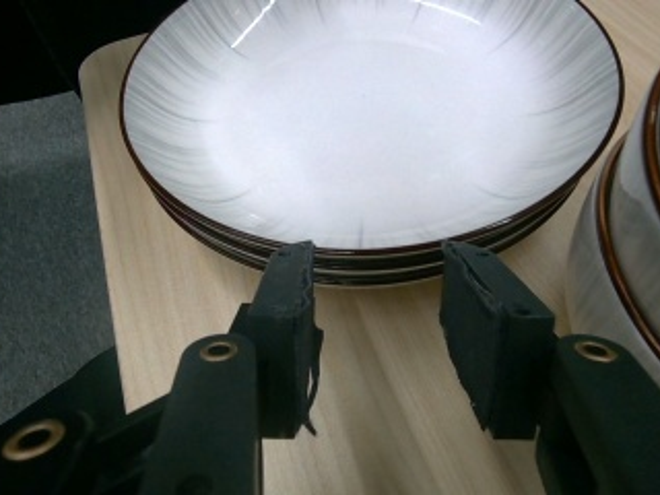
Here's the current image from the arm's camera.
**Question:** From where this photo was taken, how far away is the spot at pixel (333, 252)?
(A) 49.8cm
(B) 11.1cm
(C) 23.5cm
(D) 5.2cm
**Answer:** (B) 11.1cm

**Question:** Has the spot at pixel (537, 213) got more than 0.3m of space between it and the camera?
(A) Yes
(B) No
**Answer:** (B) No

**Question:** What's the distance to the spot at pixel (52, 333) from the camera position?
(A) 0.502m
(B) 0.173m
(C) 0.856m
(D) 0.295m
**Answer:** (C) 0.856m

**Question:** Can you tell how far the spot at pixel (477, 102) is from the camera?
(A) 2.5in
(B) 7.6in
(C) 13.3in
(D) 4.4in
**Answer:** (B) 7.6in

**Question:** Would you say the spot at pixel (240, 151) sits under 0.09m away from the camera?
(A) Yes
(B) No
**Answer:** (B) No

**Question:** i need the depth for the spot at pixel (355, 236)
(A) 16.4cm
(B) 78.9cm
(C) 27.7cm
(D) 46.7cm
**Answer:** (A) 16.4cm

